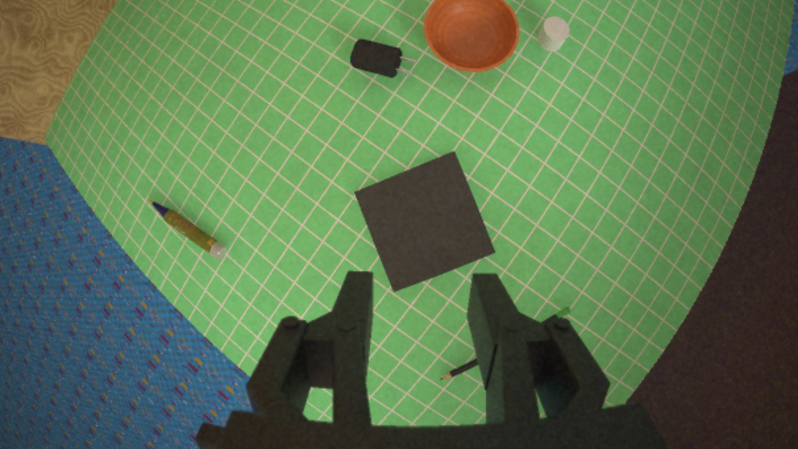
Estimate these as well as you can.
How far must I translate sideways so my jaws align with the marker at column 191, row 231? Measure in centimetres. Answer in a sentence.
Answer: Compared with the fingertips, the marker at column 191, row 231 sits off to the side by 23.2 centimetres left.
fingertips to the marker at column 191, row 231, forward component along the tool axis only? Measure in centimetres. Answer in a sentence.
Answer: The approach depth from the fingertips to the marker at column 191, row 231 is about 22.8 centimetres.
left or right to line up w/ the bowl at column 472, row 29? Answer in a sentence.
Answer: Measured against the claw, the bowl at column 472, row 29 lies right.
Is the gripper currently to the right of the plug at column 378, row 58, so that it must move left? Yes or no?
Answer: yes
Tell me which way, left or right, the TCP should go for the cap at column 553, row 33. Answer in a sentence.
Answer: With the gripper as reference, the cap at column 553, row 33 sits to the right.
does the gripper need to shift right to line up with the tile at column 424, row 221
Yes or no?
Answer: yes
